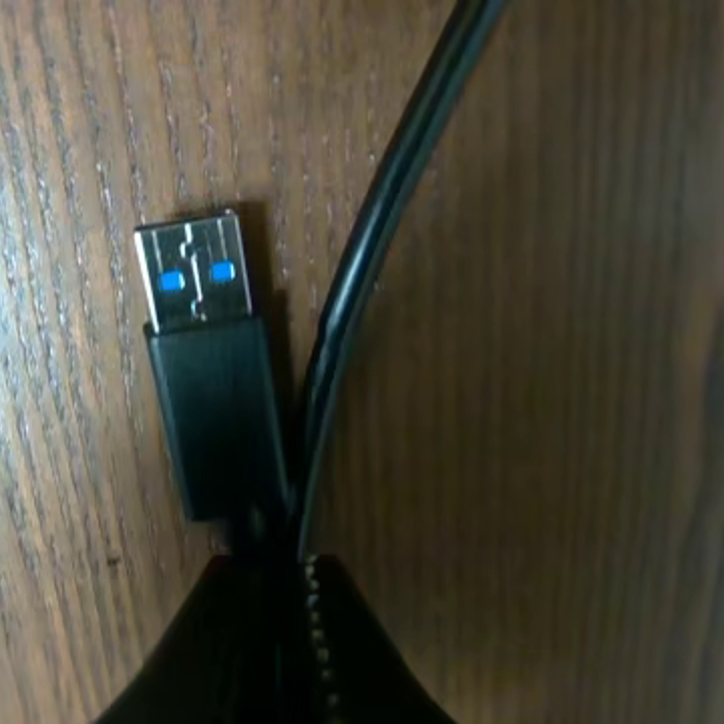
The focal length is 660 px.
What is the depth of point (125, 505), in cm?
9.3
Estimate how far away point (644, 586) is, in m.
0.115
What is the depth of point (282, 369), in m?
0.091
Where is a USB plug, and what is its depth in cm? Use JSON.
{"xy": [206, 340], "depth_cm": 8.4}
